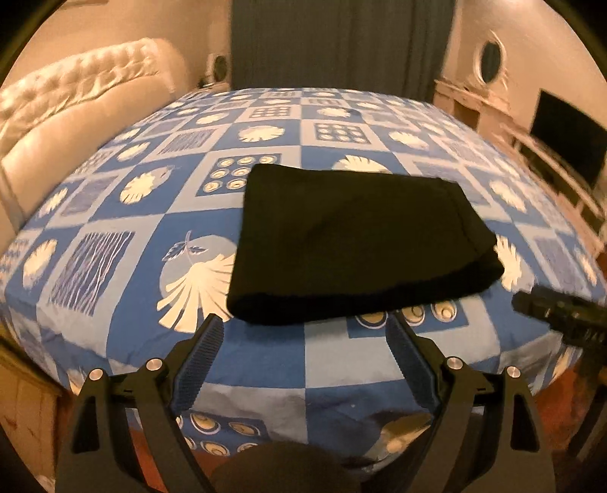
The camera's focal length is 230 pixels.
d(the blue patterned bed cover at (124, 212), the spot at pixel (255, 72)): 2.701 m.
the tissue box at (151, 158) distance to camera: Tissue box not visible.
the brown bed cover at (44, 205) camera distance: No brown bed cover in this image.
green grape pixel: Not in frame.
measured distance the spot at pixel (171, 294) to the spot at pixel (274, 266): 0.127 m.
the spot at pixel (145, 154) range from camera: 0.521 m.
